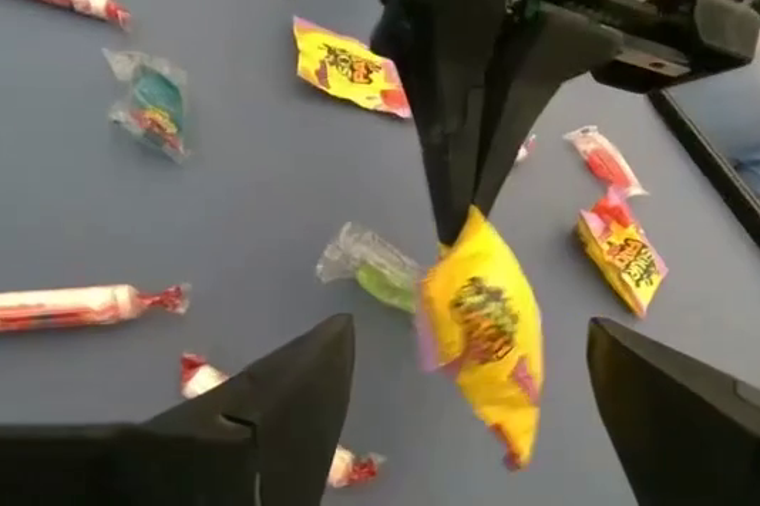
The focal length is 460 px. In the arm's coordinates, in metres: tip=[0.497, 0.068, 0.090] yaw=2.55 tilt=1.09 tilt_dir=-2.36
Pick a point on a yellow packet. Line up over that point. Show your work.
Yellow packet: at (481, 313)
Going straight down, the gripper lands at: (456, 352)
Gap right in the picture ≈ 0.004 m
Gap up in the picture ≈ 0.007 m
Picture right, in the arm's axes = (cos(yaw), sin(yaw)) = (cos(2.55), sin(2.55)) = (-0.830, 0.558)
Picture up, in the arm's axes = (-sin(yaw), cos(yaw)) = (-0.558, -0.830)
Move = gap right × picture right + gap up × picture up = 0.004 × (-0.830, 0.558) + 0.007 × (-0.558, -0.830) = (-0.007, -0.004) m
Target = tip + move = (0.497, 0.068) + (-0.007, -0.004) = (0.490, 0.064) m
Length of the move = √((-0.007)² + (-0.004)²) = 0.008 m
Already lined up (within 0.02 m)? 0.008 < 0.02, so yes
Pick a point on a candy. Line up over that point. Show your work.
Candy: at (103, 304)
Going straight down, the gripper lands at: (456, 352)
Gap right in the picture ≈ -0.103 m
Gap up in the picture ≈ 0.031 m
Picture right, in the arm's axes = (cos(yaw), sin(yaw)) = (cos(2.55), sin(2.55)) = (-0.830, 0.558)
Picture up, in the arm's axes = (-sin(yaw), cos(yaw)) = (-0.558, -0.830)
Move = gap right × picture right + gap up × picture up = -0.103 × (-0.830, 0.558) + 0.031 × (-0.558, -0.830) = (0.068, -0.083) m
Target = tip + move = (0.497, 0.068) + (0.068, -0.083) = (0.565, -0.015) m
Length of the move = √(0.068² + (-0.083)²) = 0.107 m
Already lined up (within 0.02 m)? 0.107 ≥ 0.02, so no
